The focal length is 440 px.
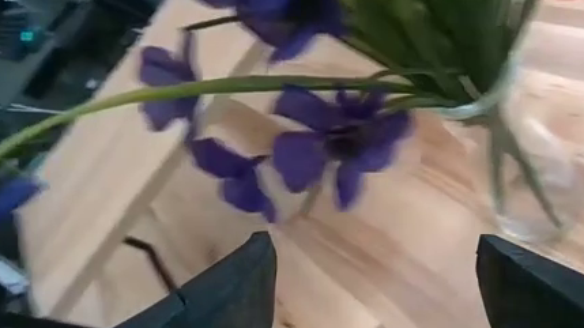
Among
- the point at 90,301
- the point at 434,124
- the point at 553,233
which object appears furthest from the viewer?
the point at 90,301

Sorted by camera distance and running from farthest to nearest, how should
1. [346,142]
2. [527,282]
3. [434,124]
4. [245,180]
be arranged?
[434,124], [245,180], [346,142], [527,282]

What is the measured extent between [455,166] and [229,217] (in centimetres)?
24.6

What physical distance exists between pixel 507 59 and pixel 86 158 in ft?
1.134

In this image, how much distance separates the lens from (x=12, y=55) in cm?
127.7

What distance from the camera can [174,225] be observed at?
21.00 inches

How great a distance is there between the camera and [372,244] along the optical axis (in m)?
0.343

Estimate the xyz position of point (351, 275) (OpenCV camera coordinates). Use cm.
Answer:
(4.8, 8.8, 34.1)

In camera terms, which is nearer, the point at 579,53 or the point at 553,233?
the point at 553,233

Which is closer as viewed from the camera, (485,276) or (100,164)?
(485,276)

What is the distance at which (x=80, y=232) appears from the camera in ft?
1.080

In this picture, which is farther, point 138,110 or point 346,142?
point 138,110

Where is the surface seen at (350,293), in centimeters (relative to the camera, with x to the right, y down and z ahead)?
(4.6, 10.0, 33.4)

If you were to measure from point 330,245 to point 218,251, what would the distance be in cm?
14.1

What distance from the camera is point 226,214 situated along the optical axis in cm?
48.1

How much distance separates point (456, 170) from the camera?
0.326 metres

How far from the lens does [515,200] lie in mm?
284

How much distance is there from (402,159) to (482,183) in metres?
0.076

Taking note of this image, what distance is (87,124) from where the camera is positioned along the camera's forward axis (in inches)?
17.11

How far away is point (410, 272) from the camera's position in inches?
12.21

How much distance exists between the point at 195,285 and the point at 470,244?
0.256m

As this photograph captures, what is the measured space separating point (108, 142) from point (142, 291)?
0.205 meters

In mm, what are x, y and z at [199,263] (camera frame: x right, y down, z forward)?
(-95, 104, 471)
